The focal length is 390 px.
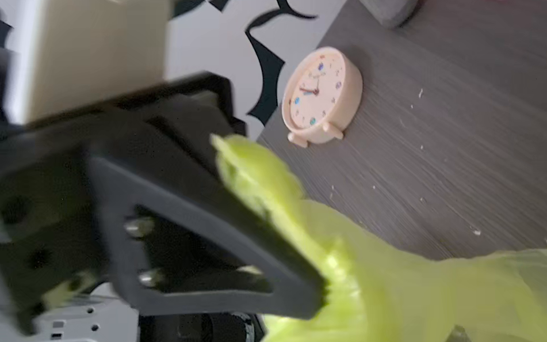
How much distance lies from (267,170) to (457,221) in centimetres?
29.5

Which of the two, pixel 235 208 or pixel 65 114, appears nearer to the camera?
pixel 235 208

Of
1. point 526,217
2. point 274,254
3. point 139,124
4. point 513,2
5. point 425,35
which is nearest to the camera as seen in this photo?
point 274,254

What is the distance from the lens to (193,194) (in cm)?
12.3

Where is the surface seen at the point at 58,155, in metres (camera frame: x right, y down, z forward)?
(-0.059, -0.004, 0.129)

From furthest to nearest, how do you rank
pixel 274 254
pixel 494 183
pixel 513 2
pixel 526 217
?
pixel 513 2 > pixel 494 183 > pixel 526 217 > pixel 274 254

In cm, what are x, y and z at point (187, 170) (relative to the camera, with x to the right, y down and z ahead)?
(-2.5, 0.0, 12.9)

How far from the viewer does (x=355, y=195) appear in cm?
46.8

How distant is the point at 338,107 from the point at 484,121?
19.3cm

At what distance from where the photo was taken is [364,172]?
1.532 ft

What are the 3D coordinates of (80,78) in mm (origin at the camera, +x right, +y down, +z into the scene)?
(-60, -28, 146)

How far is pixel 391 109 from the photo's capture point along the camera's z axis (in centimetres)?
46.3

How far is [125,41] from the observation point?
0.484ft

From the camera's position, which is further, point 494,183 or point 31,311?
point 494,183

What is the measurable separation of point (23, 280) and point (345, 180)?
0.387 meters

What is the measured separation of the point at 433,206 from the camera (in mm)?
377

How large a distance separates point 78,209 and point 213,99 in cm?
7.1

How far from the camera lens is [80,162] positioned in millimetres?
134

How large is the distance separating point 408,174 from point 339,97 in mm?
138

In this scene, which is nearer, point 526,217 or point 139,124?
point 139,124

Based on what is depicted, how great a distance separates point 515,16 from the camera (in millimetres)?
363

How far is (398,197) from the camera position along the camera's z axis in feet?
1.363

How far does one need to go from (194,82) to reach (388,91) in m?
0.351
